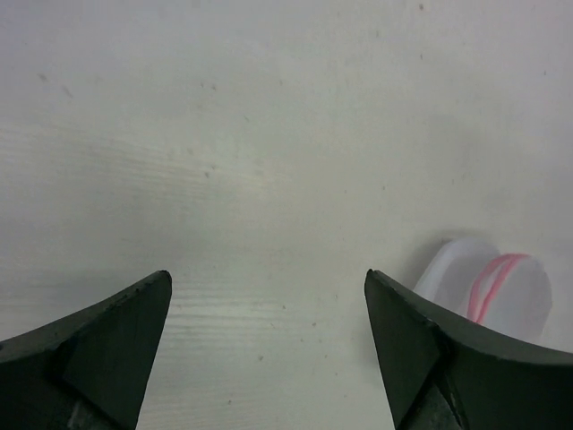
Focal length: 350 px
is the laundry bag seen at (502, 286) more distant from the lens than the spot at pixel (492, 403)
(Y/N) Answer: Y.
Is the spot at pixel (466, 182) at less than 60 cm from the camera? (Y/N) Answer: Y.
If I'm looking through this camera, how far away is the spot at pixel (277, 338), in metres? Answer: 0.263 m.
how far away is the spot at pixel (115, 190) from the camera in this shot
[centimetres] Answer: 20.4 cm.
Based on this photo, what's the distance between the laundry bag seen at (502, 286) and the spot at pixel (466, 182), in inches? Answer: 5.1 in.
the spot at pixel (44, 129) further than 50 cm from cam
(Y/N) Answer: N.
